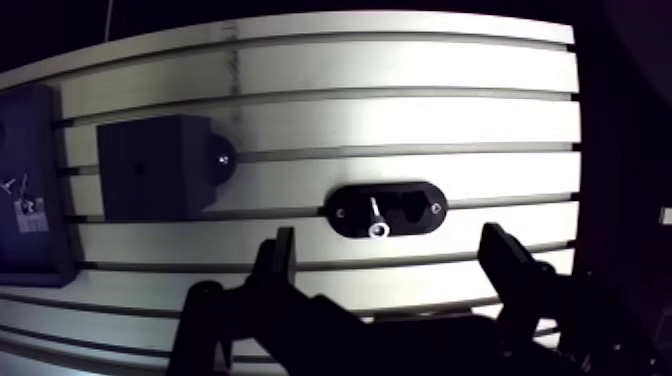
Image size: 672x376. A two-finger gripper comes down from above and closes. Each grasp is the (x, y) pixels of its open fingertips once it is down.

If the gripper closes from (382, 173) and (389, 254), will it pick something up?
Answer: Yes

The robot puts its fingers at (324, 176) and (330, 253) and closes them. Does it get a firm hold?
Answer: No

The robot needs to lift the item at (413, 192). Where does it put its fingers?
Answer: [[355, 179], [421, 251]]

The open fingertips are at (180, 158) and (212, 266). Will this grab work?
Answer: No

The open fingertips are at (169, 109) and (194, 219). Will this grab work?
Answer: Yes

